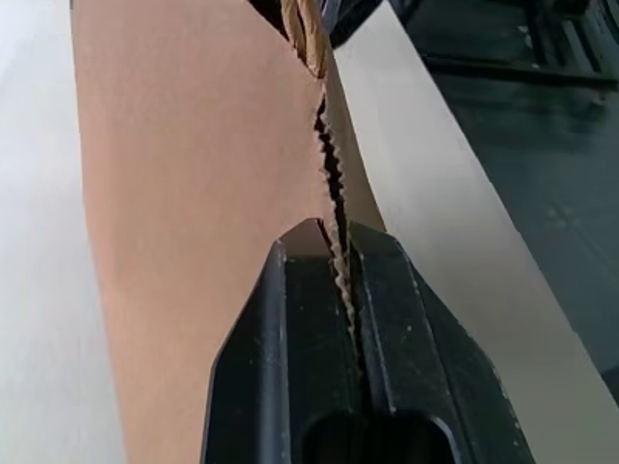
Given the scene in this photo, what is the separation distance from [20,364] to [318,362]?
0.740ft

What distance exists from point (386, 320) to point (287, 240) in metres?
0.018

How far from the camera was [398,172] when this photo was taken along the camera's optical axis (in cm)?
34.6

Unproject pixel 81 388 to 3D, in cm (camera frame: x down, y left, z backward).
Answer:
(6.3, 9.2, -24.1)

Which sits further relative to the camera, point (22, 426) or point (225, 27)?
point (22, 426)

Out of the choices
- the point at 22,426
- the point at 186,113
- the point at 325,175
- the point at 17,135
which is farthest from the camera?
the point at 17,135

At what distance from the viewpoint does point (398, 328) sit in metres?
0.067

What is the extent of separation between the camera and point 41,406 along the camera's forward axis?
234mm

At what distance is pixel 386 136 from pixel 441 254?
9.9 cm

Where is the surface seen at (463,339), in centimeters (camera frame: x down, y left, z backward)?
(1.2, -1.7, -6.9)

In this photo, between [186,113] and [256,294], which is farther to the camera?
[186,113]

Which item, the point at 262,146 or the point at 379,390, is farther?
the point at 262,146

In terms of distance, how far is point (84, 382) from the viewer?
243 mm

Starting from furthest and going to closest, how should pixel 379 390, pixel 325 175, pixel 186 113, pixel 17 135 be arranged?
pixel 17 135 → pixel 186 113 → pixel 325 175 → pixel 379 390

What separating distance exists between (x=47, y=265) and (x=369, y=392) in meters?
0.263

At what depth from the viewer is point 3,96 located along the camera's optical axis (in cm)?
40.4

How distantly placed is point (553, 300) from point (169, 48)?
0.222 m

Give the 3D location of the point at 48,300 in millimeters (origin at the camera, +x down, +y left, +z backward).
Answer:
(32, 120, -273)

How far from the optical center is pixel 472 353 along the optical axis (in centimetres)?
6.7

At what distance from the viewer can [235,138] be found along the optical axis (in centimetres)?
10.4

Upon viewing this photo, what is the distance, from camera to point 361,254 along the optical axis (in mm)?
77

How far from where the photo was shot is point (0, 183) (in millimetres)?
334

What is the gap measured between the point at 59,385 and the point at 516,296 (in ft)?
0.666
